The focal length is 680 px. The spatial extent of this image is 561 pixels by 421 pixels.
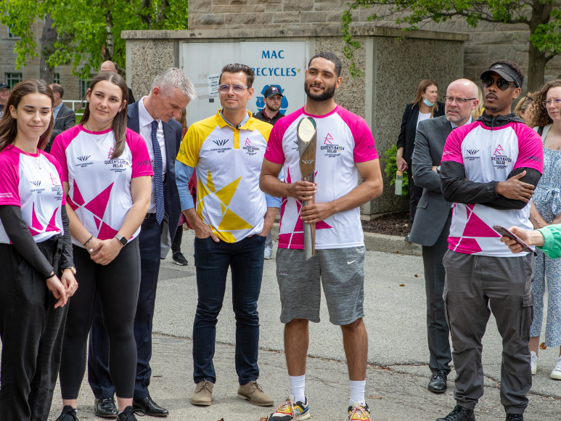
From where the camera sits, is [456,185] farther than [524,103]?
No

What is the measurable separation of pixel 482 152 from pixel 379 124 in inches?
269

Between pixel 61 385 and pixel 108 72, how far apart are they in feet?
6.17

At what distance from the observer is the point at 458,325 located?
4.26 metres

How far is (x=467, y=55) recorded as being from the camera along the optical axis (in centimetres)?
1274

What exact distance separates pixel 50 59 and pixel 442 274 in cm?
1702

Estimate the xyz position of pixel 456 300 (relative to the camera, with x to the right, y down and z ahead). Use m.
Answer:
(1.08, 0.55, 4.27)

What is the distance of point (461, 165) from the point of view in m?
4.29

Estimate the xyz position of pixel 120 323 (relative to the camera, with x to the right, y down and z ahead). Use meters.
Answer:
(-0.93, 0.65, 3.93)

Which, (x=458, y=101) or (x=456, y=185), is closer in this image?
(x=456, y=185)

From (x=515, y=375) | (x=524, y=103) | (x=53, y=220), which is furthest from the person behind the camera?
(x=524, y=103)

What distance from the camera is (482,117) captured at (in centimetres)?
431

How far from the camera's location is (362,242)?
4343 millimetres

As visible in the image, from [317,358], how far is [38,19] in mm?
43315

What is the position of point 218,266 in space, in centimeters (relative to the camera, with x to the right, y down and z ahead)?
(-42, 38, 459)

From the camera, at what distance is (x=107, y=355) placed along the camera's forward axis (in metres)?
4.35

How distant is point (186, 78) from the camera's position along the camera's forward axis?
4.49 m

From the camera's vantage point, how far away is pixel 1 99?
12.0m

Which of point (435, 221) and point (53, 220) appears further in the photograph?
point (435, 221)

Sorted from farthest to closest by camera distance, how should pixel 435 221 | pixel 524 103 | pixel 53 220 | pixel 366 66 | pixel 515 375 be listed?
pixel 366 66 > pixel 524 103 > pixel 435 221 > pixel 515 375 > pixel 53 220

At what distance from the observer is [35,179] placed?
340 centimetres

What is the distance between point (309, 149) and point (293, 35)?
24.9ft

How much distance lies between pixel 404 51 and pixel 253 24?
3.81 m
